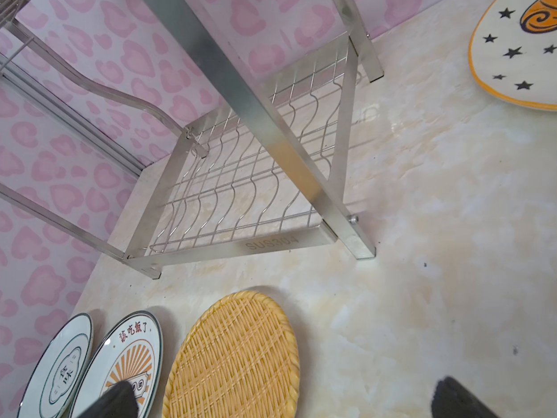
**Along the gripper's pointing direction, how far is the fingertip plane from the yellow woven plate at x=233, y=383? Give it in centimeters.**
Around 14.6 centimetres

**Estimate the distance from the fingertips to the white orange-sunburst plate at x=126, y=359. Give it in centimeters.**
Around 44.2 centimetres

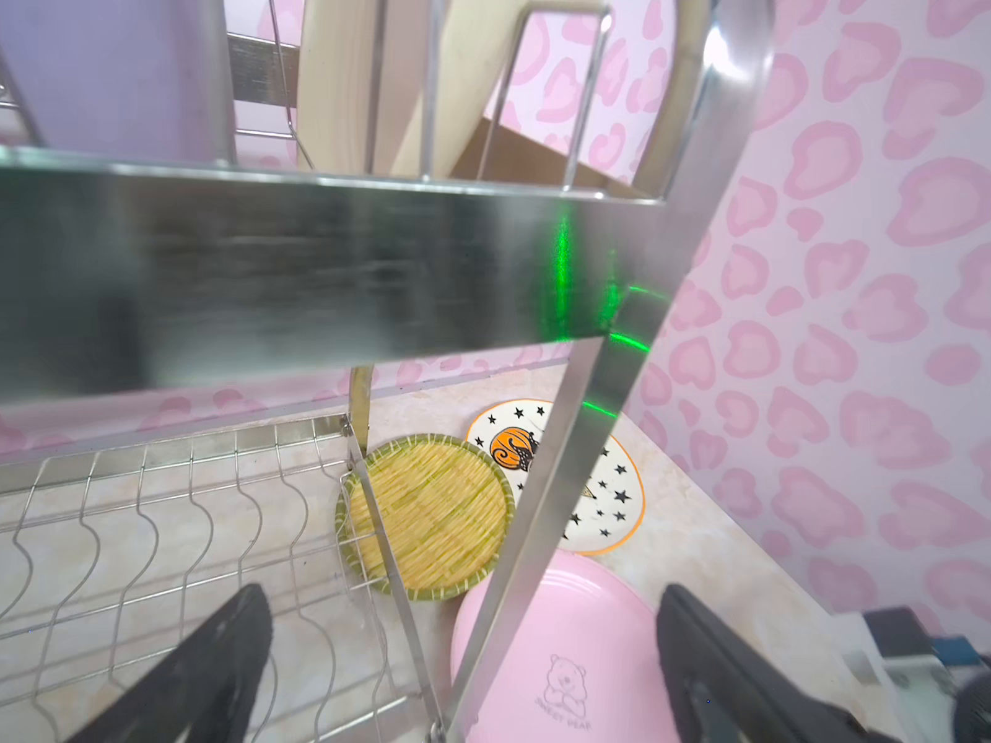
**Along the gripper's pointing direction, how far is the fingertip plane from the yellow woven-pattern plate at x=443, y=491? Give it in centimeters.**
Around 28.5 centimetres

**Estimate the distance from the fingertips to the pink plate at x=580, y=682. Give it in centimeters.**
Around 33.3 centimetres

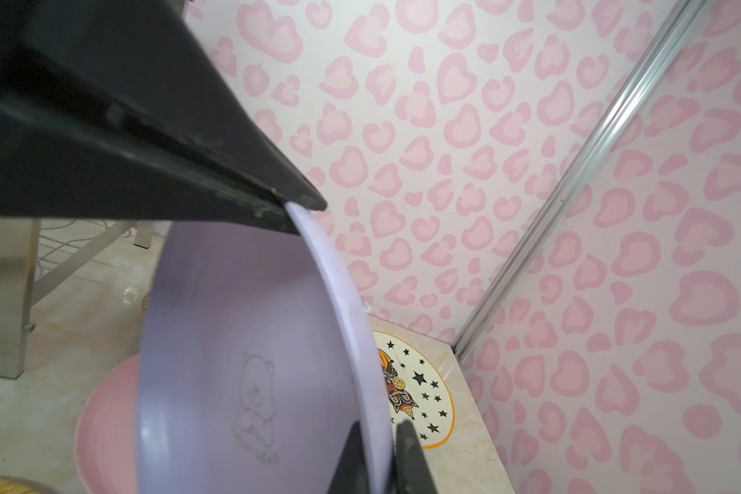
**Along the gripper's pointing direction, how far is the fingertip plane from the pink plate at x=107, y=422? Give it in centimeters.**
Around 13.8 centimetres

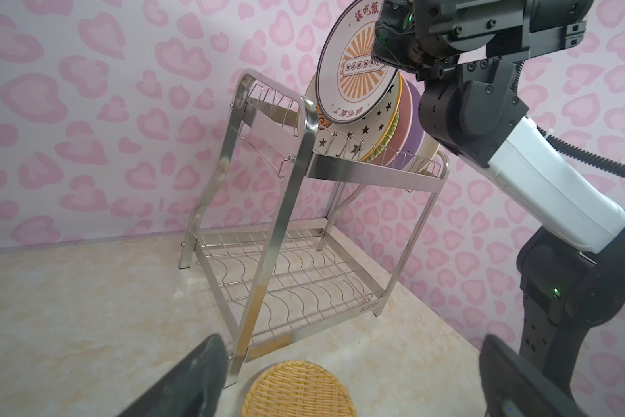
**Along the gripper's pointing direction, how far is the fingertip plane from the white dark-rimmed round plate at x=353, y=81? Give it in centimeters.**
Around 43.5 centimetres

